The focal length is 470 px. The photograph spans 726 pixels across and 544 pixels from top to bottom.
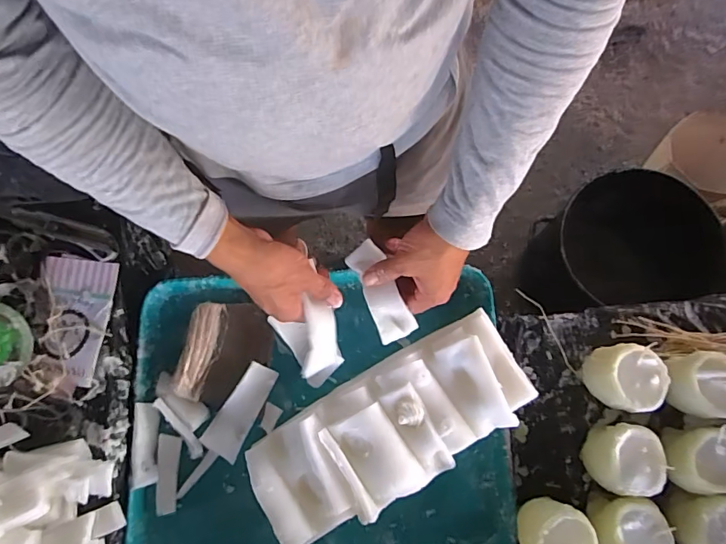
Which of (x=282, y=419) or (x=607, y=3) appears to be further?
(x=282, y=419)

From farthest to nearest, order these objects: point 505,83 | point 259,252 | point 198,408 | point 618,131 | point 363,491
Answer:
point 618,131
point 198,408
point 363,491
point 259,252
point 505,83

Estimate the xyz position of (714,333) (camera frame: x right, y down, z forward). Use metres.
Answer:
(0.430, 0.075, 0.574)

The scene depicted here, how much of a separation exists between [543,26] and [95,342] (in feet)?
1.815

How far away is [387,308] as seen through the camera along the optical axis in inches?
20.04

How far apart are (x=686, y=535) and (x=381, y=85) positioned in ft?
1.833

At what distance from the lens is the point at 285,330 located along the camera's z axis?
22.25 inches

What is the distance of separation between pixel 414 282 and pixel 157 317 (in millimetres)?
334

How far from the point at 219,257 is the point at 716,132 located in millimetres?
1308

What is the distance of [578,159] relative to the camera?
4.436 feet

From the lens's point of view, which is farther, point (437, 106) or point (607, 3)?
point (437, 106)

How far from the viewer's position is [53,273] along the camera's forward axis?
1.851ft

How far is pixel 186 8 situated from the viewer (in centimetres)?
22.7

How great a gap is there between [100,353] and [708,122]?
1.455 m

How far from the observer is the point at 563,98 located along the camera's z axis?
0.383m

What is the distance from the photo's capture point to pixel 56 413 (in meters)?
0.525

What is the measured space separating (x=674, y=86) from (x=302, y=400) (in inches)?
56.25

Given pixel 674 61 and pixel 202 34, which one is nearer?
pixel 202 34

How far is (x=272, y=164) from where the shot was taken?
13.84 inches

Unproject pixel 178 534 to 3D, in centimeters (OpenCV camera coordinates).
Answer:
(-21.1, 30.0, 53.2)

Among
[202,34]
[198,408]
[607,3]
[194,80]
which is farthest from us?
[198,408]

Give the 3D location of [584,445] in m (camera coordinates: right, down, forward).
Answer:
(0.255, 0.200, 0.540)

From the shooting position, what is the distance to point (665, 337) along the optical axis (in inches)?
22.54
